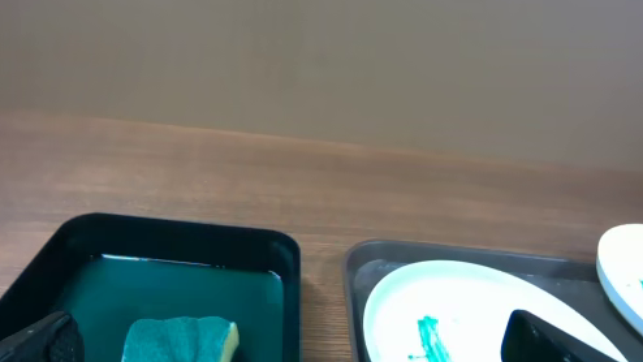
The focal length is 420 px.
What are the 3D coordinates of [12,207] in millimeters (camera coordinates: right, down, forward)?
(-293, 25, 378)

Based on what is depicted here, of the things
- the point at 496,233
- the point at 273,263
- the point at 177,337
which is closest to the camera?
the point at 177,337

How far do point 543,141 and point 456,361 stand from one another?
0.456m

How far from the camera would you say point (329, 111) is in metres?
0.599

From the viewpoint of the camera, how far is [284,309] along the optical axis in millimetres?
322

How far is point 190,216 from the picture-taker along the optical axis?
1.346 feet

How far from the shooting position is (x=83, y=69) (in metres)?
0.543

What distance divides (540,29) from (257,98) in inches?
15.02

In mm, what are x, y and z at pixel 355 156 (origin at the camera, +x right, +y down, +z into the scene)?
(46, -33, 589)

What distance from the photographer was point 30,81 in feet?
1.784

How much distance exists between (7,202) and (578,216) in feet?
2.085

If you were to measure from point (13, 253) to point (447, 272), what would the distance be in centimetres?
36.4

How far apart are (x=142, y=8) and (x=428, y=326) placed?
48.2 cm

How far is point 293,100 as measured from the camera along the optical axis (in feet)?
1.927

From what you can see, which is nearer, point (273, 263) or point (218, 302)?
point (218, 302)

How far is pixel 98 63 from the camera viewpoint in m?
0.539

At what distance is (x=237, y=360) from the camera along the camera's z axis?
27.8cm

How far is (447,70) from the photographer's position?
58.3cm

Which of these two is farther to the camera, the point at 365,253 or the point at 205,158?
the point at 205,158

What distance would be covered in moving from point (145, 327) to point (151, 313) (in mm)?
53

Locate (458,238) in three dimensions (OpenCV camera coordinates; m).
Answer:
(0.143, 0.061, 0.453)

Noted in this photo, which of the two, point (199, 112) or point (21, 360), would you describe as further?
point (199, 112)

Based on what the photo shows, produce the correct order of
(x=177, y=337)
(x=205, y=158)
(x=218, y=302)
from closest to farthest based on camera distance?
(x=177, y=337), (x=218, y=302), (x=205, y=158)
